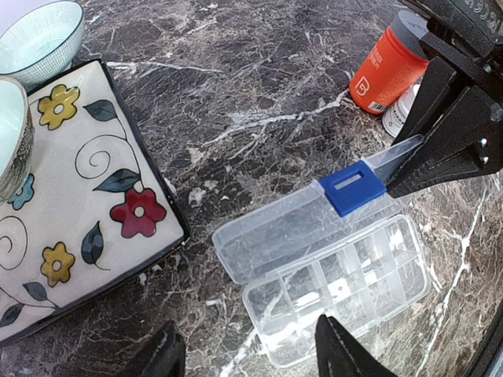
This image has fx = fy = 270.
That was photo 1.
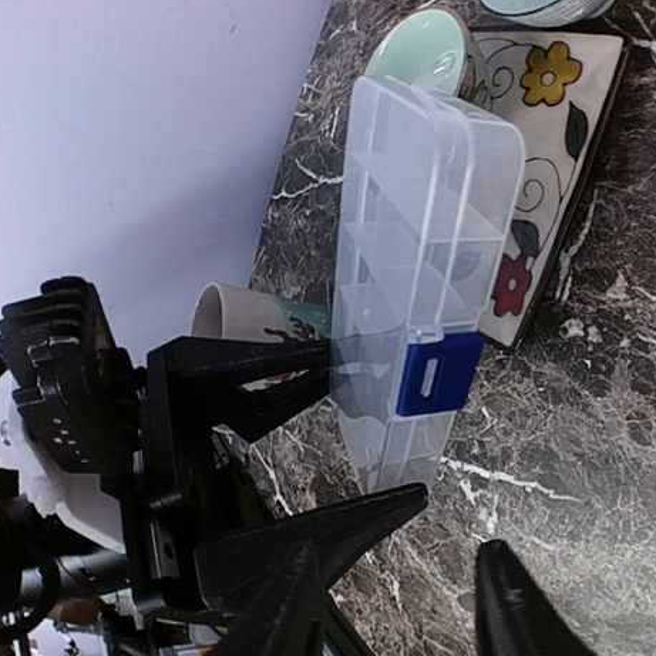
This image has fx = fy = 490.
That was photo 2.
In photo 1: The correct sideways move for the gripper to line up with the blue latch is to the right.
